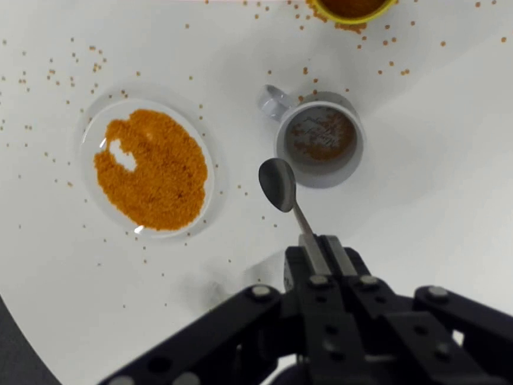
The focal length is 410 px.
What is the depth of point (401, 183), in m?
0.483
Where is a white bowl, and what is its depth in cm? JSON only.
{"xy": [118, 111], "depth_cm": 51.7}
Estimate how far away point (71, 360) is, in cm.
73.0
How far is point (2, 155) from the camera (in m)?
0.594
